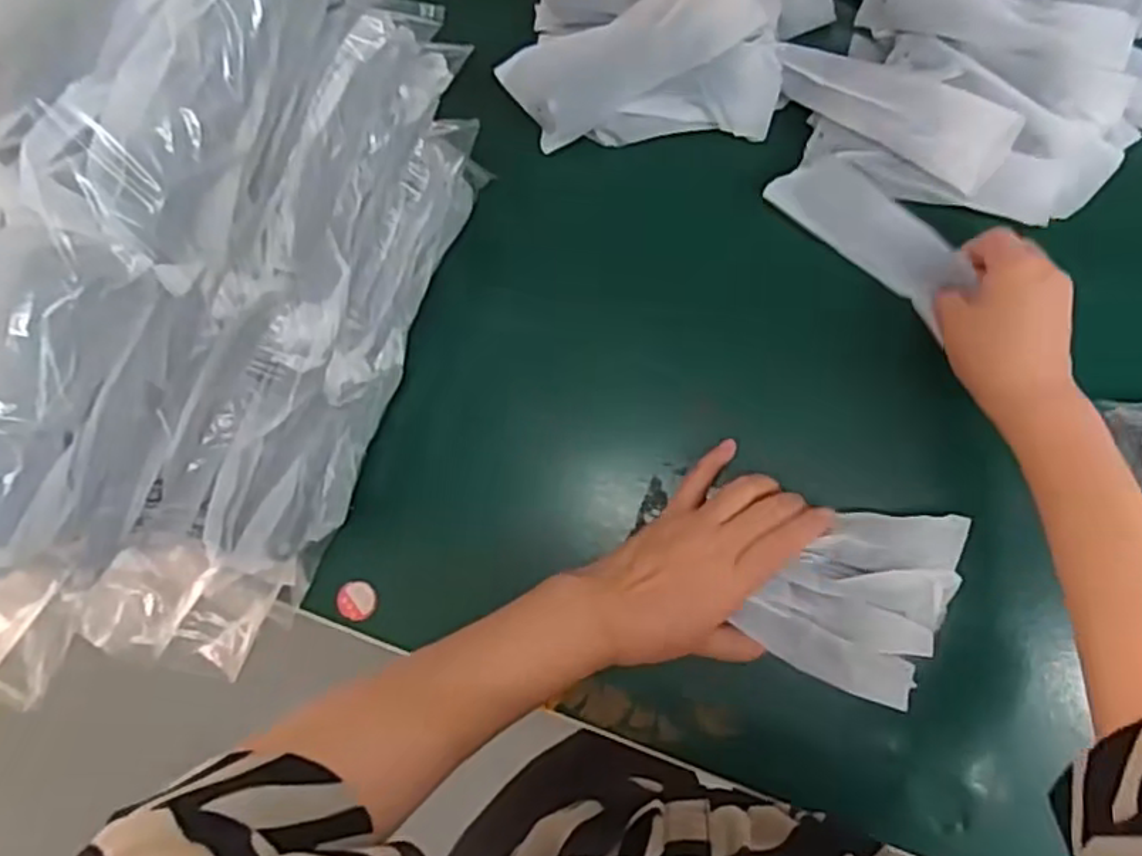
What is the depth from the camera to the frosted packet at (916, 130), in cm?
48.5
